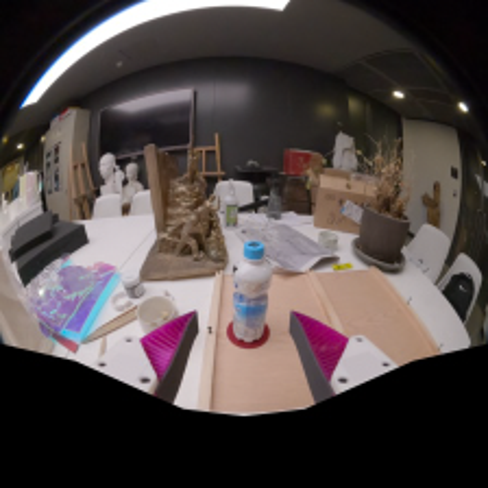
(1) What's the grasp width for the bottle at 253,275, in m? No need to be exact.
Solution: 0.05 meters
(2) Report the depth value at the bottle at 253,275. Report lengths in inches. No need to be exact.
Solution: 11 inches
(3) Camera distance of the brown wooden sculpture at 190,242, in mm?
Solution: 549 millimeters
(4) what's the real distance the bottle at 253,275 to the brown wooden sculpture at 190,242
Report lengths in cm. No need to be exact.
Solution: 33 centimeters
